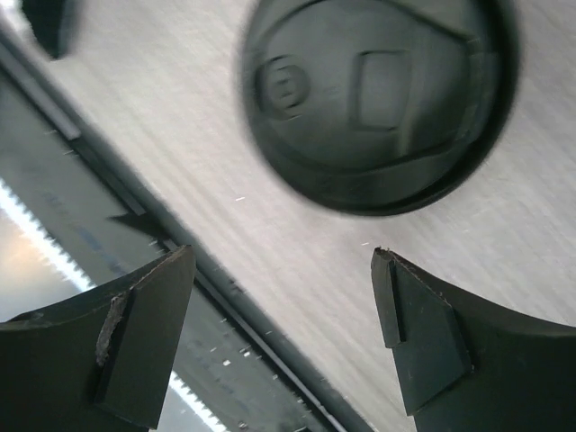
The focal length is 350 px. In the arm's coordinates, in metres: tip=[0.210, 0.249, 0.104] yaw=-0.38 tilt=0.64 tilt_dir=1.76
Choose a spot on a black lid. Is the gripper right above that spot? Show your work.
Black lid: pixel (379, 99)
Spot straight below the gripper: (337, 199)
Error right in the image: about 0.036 m
Error up in the image: about 0.065 m
Image right, in the arm's axes = (cos(yaw), sin(yaw)) = (cos(-0.38), sin(-0.38)) = (0.929, -0.371)
Image up, in the arm's axes = (-sin(yaw), cos(yaw)) = (0.371, 0.929)
Move = error right * image right + error up * image up = 0.036 * (0.929, -0.371) + 0.065 * (0.371, 0.929) = (0.058, 0.047) m
New position = tip + move = (0.210, 0.249) + (0.058, 0.047) = (0.268, 0.296) m
Length of the move = sqrt(0.058^2 + 0.047^2) = 0.075 m
Lined up (within 0.02 m)? 0.075 >= 0.02, so no
